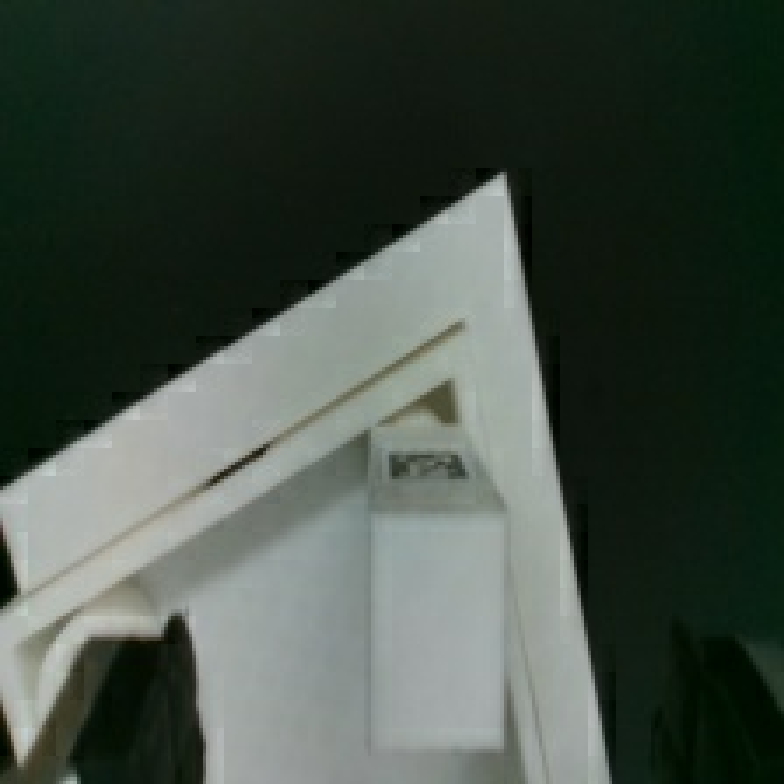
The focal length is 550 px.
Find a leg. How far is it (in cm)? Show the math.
Location: (435, 614)
Edges: (372, 589), (505, 589)
Apparent span = 505 - 372 = 133 px
Real span ≈ 2.8 cm
Depth = focal length × real span / apparent span = 550 × 2.8 / 133 = 11.6 cm
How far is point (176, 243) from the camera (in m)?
0.20
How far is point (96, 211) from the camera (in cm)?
19.7
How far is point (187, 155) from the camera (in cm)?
19.7
